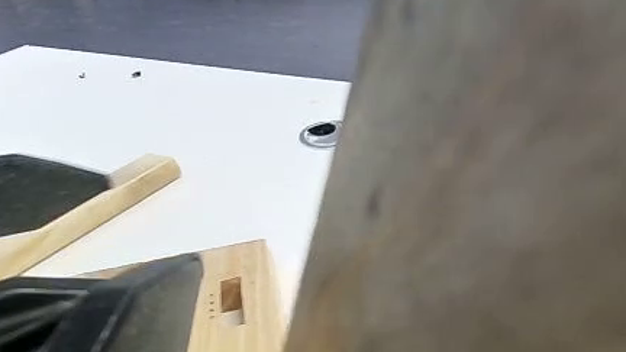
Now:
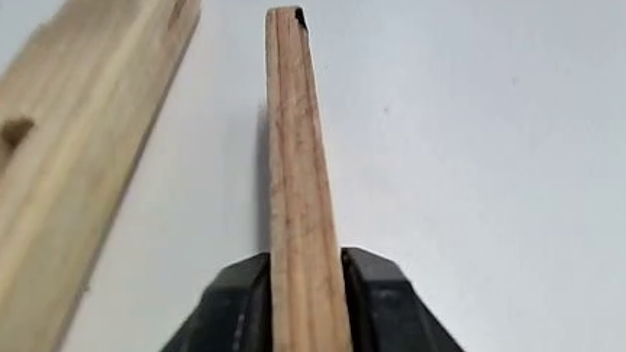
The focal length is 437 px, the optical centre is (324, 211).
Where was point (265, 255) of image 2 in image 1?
on the gripper
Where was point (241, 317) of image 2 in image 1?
on the gripper
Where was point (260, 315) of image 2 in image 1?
on the gripper
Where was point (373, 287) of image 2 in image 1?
on the gripper
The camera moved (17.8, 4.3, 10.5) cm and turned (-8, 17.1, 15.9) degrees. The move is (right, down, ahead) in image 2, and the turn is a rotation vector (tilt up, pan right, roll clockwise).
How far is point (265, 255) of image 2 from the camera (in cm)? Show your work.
In image 1: it moves with the camera, so can't triangulate
Depth by eye ≈ 8.6 cm
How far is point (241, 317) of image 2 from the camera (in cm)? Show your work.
In image 1: it moves with the camera, so can't triangulate
Depth by eye ≈ 6.8 cm
